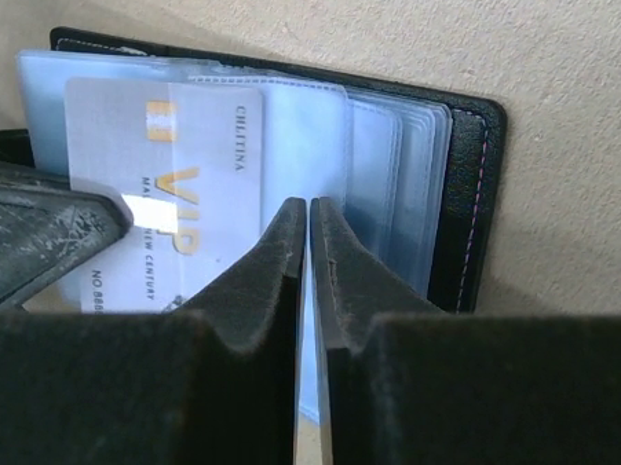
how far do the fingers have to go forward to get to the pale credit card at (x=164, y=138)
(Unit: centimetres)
Roughly 2.1 cm.
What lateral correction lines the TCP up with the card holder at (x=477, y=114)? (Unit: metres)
It comes to 0.036 m to the right.
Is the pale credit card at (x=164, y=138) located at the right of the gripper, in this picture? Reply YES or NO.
NO
